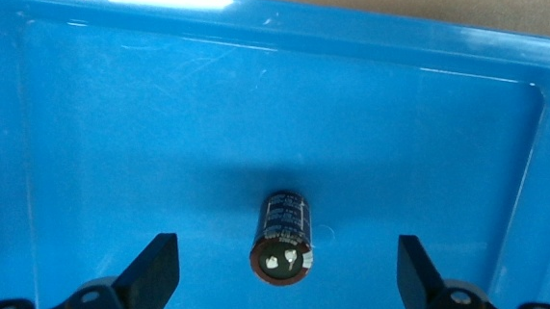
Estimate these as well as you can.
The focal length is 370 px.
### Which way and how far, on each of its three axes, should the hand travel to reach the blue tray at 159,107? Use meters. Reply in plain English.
0.073 metres left, 0.063 metres up and 0.046 metres forward, gripper frame.

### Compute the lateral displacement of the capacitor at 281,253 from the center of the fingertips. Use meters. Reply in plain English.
Something like 0.004 metres left.

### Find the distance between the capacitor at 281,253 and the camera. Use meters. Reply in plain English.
About 0.177 metres from the camera.

